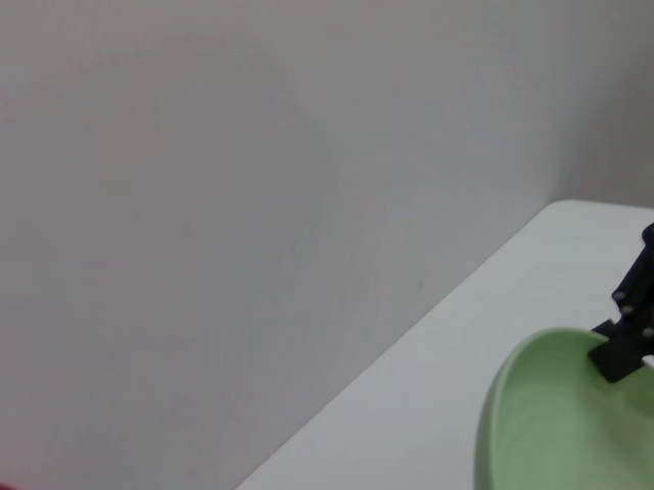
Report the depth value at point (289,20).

48.9 centimeters

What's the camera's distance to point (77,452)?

45.7 centimeters

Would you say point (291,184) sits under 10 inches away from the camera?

No

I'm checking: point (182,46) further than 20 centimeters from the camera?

Yes

